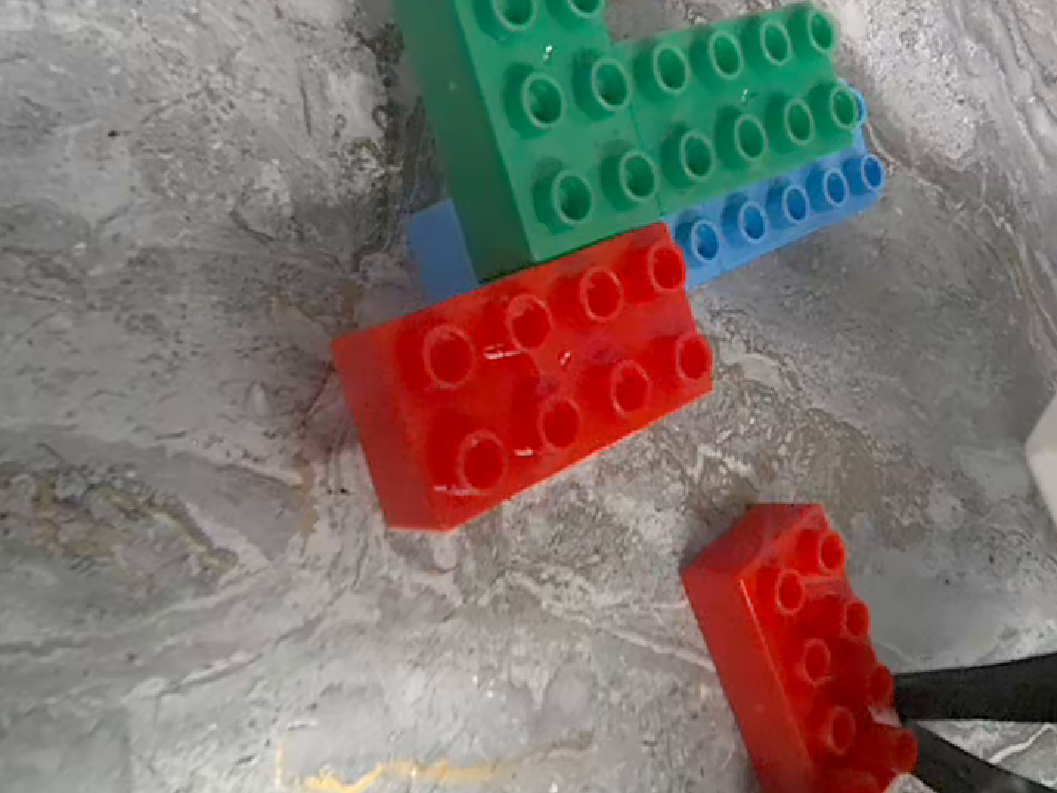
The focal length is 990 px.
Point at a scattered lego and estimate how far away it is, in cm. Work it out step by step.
Position in the image: (783, 615)
Edge pixels: (724, 694), (870, 638)
Span in pixels = √((870 − 724)² + (694 − 638)²) = 156 px
Actual span ≈ 3.7 cm
Distance from the camera = focal length × actual span ÷ span in pixels = 990 × 3.7 ÷ 156 = 23.5 cm
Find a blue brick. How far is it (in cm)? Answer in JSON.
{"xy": [772, 226], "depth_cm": 23.0}
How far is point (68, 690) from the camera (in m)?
0.154
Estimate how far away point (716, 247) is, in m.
0.214
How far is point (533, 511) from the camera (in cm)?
20.7
